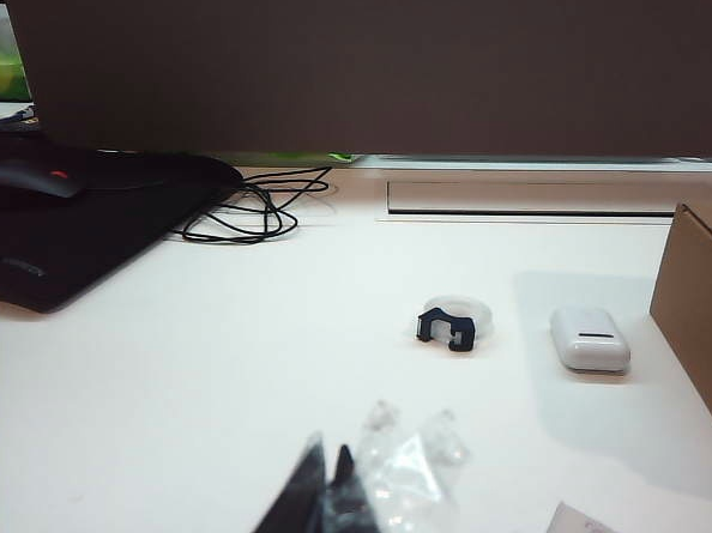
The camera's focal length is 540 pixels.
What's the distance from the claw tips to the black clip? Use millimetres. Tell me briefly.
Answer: Around 279 millimeters, I'd say.
